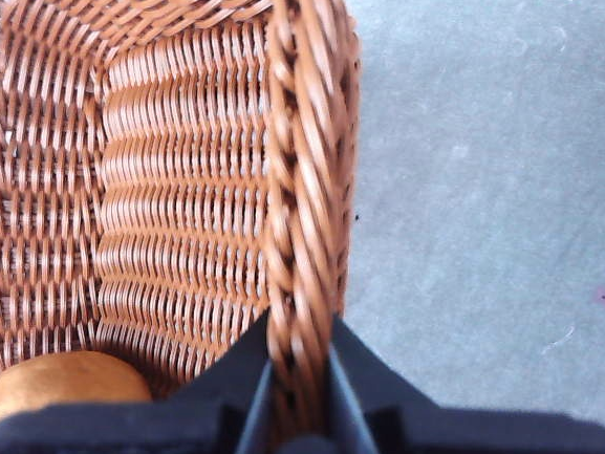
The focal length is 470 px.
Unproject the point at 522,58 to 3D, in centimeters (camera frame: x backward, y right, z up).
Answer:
(-32.4, 15.1, 11.6)

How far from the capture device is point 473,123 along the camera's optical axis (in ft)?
1.075

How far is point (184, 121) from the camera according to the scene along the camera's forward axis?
0.649 feet

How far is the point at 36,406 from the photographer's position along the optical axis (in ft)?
0.571

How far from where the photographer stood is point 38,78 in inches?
8.56

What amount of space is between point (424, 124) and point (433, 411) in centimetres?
30.8

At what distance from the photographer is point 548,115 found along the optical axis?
308 millimetres

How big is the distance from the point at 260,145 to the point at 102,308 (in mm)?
119

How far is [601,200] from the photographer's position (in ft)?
0.935

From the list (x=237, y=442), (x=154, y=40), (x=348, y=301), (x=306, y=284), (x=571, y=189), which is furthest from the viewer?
(x=348, y=301)

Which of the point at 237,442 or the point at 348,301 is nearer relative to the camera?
the point at 237,442

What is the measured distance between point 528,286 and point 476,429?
0.263 meters

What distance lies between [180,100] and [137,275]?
7.8 centimetres

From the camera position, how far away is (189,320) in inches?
7.23

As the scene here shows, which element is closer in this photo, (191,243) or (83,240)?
(191,243)

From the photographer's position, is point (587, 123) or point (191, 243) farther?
point (587, 123)

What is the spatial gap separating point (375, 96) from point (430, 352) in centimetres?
19.2

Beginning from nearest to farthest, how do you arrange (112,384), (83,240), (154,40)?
(112,384) < (154,40) < (83,240)

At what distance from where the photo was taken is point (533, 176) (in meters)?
0.304

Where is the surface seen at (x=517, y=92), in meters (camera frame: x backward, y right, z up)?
(-0.320, 0.145, 0.091)

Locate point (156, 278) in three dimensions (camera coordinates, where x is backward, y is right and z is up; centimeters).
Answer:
(-19.9, -6.1, -2.2)

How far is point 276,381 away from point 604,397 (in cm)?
24.5

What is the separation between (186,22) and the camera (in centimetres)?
19.0
